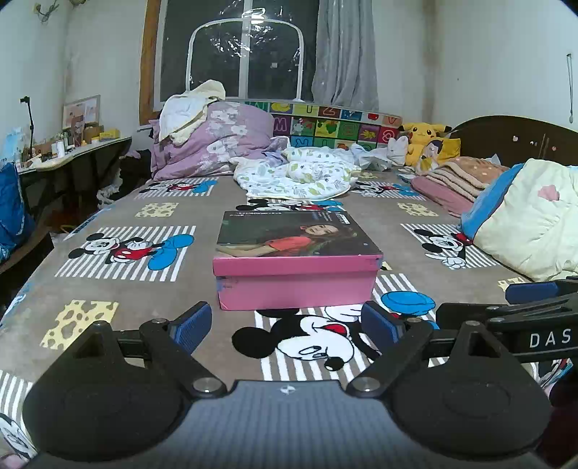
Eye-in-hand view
[request] Please identify which of the Mickey Mouse print blanket at [108, 274] and the crumpled leaf-patterned white quilt at [296, 173] is nearest the camera. Reply in plain English.
[reply] From the camera's viewpoint, the closer of the Mickey Mouse print blanket at [108, 274] and the crumpled leaf-patterned white quilt at [296, 173] is the Mickey Mouse print blanket.
[request] Out of the dark photo lid at [296, 267] and the surface at [397, 35], which one is the farther away? Reply in plain English.
[reply] In terms of distance to the camera, between the dark photo lid at [296, 267] and the surface at [397, 35] the larger belongs to the surface at [397, 35].
[request] What's the range from the camera to the surface at [244, 26]? Roughly is fine. Reply in plain English.
[reply] The estimated depth of the surface at [244, 26] from the camera is 5 feet.
[request] Which is the more distant of the surface at [100, 171] and the surface at [204, 205]? Reply in plain English.
[reply] Between the surface at [100, 171] and the surface at [204, 205], the more distant from the lens is the surface at [100, 171].
[request] Estimate how far from the lens the surface at [117, 110] is. Roughly is fine. Reply in plain English.
[reply] The depth of the surface at [117, 110] is 5 feet.
[request] The surface at [114, 227] closer than the surface at [377, 111]? Return a boolean.
[reply] True
